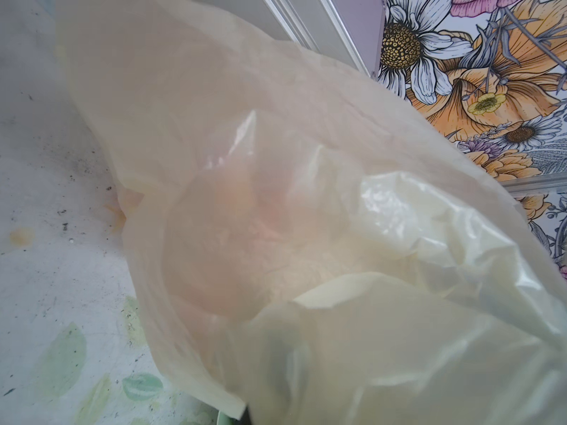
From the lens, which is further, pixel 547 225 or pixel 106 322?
pixel 547 225

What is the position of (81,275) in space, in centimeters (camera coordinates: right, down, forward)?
(-16.3, 4.7, 19.5)

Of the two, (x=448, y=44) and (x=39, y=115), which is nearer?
(x=39, y=115)

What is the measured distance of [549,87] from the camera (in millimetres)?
479

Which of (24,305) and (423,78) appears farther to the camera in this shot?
(423,78)

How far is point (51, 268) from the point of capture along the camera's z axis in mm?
183

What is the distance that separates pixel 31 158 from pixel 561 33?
749mm

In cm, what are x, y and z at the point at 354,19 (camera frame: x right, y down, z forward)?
(7.3, -18.8, 24.2)

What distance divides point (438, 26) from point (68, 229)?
0.616 m

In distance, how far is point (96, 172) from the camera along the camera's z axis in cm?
20.7

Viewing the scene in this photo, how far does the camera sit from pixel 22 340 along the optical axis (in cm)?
17.0

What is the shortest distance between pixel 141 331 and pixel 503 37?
0.692 meters

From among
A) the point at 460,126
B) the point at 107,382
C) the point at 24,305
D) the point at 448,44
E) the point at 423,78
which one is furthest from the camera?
the point at 460,126

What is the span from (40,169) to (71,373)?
0.485 feet

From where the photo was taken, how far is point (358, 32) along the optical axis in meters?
0.246

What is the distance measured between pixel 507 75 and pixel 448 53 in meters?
0.135

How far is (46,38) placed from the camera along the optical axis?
0.624 ft

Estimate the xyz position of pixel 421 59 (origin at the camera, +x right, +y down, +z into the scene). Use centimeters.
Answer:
(28.8, -29.9, 48.7)

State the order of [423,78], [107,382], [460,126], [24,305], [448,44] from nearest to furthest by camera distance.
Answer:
[24,305]
[107,382]
[448,44]
[423,78]
[460,126]

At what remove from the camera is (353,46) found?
23.6 cm

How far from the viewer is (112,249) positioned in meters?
0.211

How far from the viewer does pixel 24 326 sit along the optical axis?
172mm

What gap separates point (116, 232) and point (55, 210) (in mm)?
43
